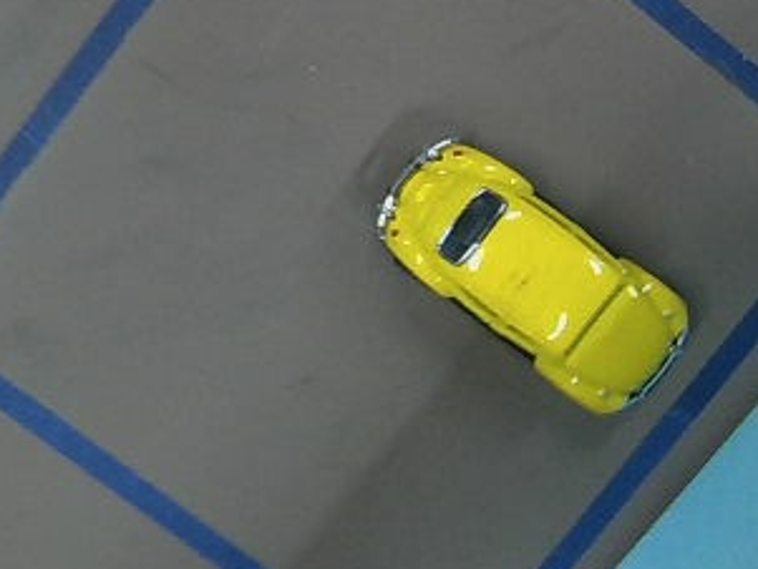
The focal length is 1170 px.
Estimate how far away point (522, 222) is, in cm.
37.1
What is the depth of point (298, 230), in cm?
39.9
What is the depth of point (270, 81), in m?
0.39
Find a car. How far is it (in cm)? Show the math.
Position in the image: (462, 222)
Opposite edges: (402, 176), (660, 373)
Apparent span = √((660 - 402)² + (373 - 176)²) = 325 px
Physical span ≈ 10.8 cm
Distance from the camera = focal length × physical span / apparent span = 1170 × 10.8 / 325 = 38.9 cm
